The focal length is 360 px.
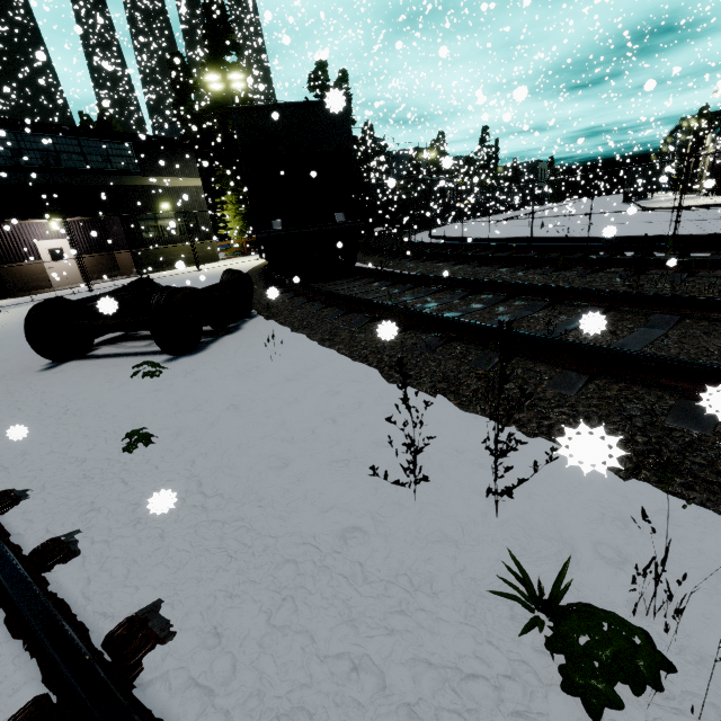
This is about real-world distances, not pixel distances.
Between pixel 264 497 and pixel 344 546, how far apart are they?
66 centimetres

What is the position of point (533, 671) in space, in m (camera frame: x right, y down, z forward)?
(0.60, 1.08, 1.25)

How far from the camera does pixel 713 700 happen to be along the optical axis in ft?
3.78

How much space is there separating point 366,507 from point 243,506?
2.48ft

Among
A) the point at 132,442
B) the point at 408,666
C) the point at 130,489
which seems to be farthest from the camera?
the point at 132,442

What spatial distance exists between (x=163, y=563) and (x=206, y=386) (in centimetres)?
255

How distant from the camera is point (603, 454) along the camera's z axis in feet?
3.57

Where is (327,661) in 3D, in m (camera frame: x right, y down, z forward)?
(-0.12, 1.08, 1.29)

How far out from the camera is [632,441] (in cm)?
230

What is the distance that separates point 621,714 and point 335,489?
1529 mm

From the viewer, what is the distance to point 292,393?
144 inches

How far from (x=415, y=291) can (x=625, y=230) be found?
448 inches

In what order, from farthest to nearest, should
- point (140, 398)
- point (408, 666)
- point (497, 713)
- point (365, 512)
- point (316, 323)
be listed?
1. point (316, 323)
2. point (140, 398)
3. point (365, 512)
4. point (408, 666)
5. point (497, 713)

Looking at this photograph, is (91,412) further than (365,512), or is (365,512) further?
(91,412)

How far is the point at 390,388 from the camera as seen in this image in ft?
11.6

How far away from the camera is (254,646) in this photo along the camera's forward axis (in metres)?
1.36

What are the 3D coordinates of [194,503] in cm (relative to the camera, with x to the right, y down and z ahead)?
(-102, 88, 222)

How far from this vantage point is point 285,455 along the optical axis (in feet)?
8.74

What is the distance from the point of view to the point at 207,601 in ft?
5.06

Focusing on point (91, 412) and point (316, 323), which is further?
point (316, 323)

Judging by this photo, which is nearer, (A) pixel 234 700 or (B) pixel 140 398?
(A) pixel 234 700

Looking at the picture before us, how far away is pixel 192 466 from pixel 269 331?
3.65 m

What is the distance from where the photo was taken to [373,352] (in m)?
4.43
